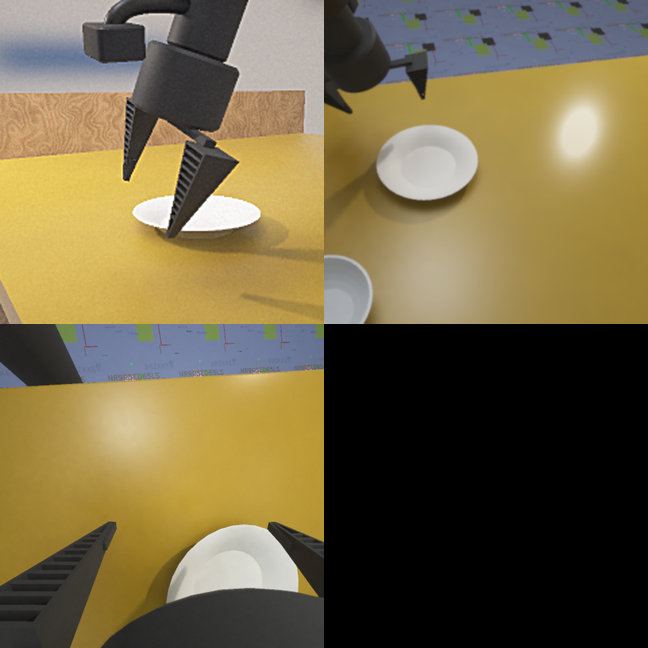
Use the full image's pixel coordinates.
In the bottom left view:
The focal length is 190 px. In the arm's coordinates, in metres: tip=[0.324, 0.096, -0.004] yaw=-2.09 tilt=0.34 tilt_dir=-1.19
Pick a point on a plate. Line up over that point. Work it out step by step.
Plate: pixel (234, 563)
Spot straight below the gripper: (173, 510)
Offset right in the picture ≈ 0.065 m
Offset up in the picture ≈ -0.060 m
Picture right, in the arm's axes = (cos(yaw), sin(yaw)) = (cos(-2.09), sin(-2.09)) = (-0.496, -0.868)
Picture up, in the arm's axes = (-sin(yaw), cos(yaw)) = (0.868, -0.496)
Move = offset right × picture right + offset up × picture up = 0.065 × (-0.496, -0.868) + (-0.060) × (0.868, -0.496) = (-0.084, -0.027) m
New position = tip + move = (0.324, 0.096) + (-0.084, -0.027) = (0.240, 0.069) m
Distance to move = √((-0.084)² + (-0.027)²) = 0.088 m
Lined up to begin with (within 0.02 m)? 0.088 ≥ 0.02, so no
